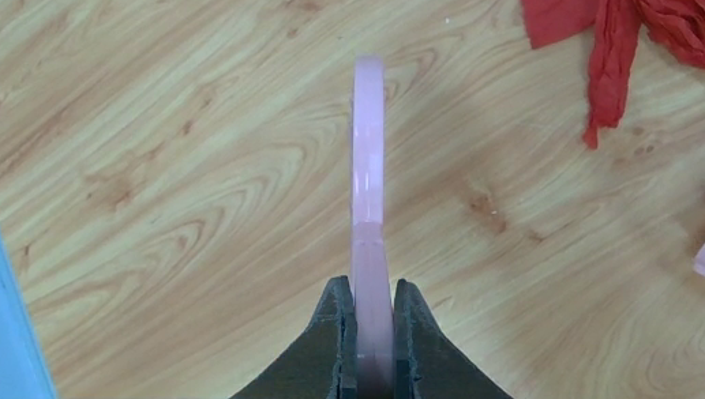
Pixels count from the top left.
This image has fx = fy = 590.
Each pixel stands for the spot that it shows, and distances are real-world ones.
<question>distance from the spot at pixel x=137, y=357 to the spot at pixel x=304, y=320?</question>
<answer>The spot at pixel x=137, y=357 and the spot at pixel x=304, y=320 sit about 12.6 centimeters from each other.</answer>
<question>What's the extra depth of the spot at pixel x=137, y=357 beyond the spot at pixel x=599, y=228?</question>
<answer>Behind the spot at pixel x=599, y=228, at a greater camera distance, sits the spot at pixel x=137, y=357, by 9.1 centimeters.</answer>
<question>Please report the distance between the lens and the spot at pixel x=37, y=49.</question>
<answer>From the lens, the spot at pixel x=37, y=49 is about 46.7 centimeters away.</answer>
